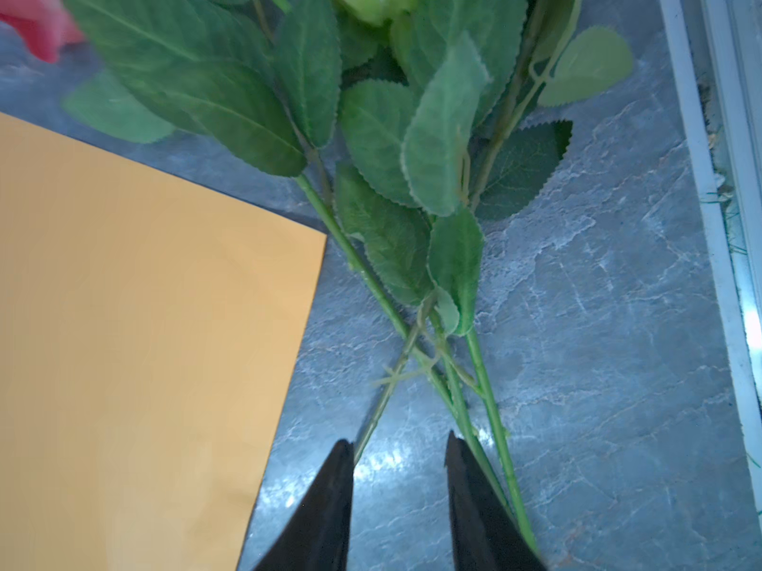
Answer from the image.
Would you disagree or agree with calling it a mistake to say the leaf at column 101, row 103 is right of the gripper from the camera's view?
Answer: Agree
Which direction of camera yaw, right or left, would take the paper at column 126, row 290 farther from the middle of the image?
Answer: Right
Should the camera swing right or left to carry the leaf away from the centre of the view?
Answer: Right
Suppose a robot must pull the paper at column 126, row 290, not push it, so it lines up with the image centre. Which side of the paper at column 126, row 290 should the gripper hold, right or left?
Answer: Right
